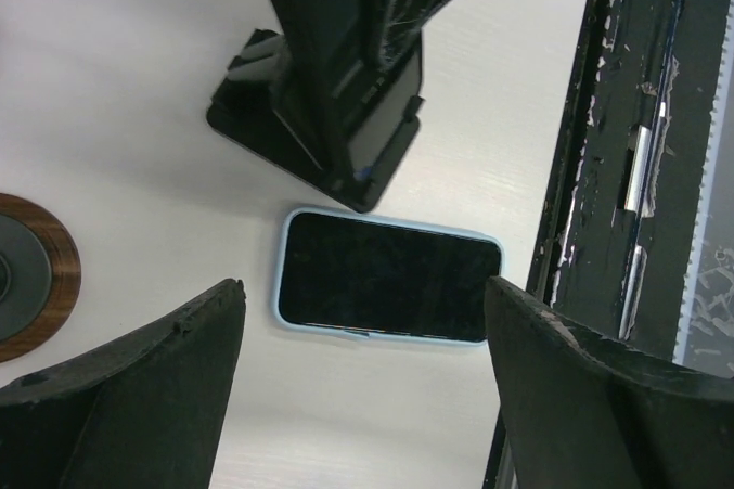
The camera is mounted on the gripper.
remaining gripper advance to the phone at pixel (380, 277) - 87 mm
